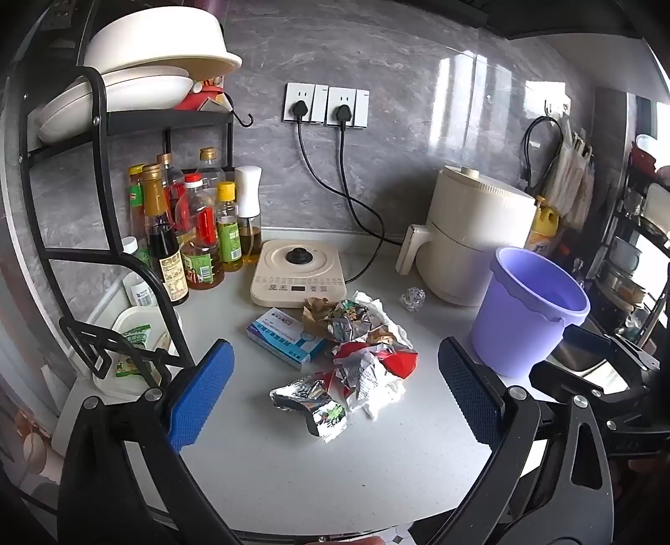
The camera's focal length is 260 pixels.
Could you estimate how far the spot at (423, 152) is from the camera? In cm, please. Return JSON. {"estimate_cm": 53.7}
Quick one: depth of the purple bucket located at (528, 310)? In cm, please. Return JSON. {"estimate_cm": 26.6}
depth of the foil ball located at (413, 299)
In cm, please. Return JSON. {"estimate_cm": 45.0}
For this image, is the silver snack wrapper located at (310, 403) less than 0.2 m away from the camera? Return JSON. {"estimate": false}
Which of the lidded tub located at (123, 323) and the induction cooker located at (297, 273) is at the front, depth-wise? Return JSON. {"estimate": "lidded tub"}
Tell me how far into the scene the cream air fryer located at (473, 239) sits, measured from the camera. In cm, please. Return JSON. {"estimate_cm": 41.4}
